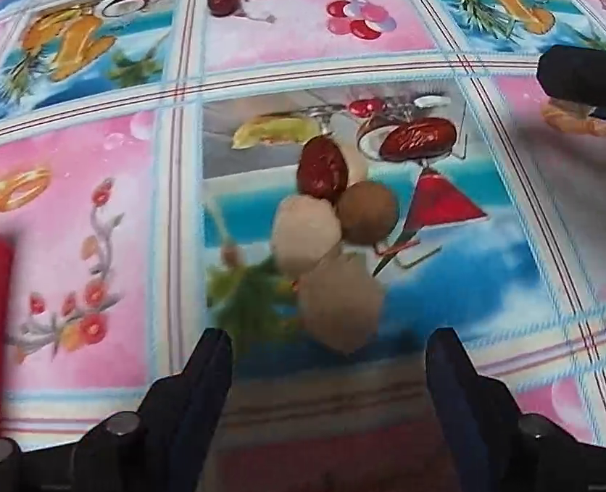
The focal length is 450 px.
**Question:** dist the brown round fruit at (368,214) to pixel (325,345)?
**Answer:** 1.8 inches

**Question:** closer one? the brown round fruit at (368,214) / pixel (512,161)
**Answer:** The brown round fruit at (368,214)

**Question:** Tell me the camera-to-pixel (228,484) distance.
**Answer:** 4.7 inches

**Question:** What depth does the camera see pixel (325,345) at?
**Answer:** 5.5 inches

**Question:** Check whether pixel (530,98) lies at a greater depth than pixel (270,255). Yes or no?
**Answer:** Yes

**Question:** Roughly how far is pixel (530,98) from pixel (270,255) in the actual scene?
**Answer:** 6.0 inches

